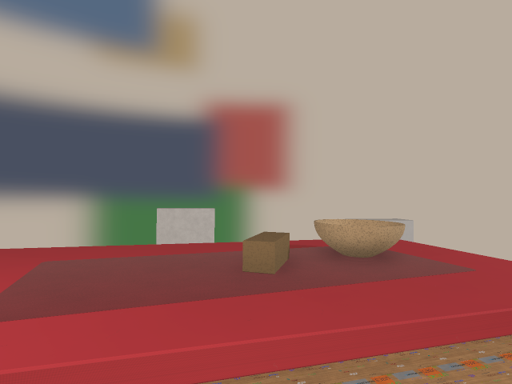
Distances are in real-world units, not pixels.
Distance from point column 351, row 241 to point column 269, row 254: 0.187 meters
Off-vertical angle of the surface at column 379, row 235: 20°
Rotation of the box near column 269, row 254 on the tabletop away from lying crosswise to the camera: 74°
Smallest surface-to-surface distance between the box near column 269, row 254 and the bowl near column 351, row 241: 0.067 meters
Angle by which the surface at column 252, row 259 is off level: 90°
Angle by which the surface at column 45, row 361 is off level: 1°
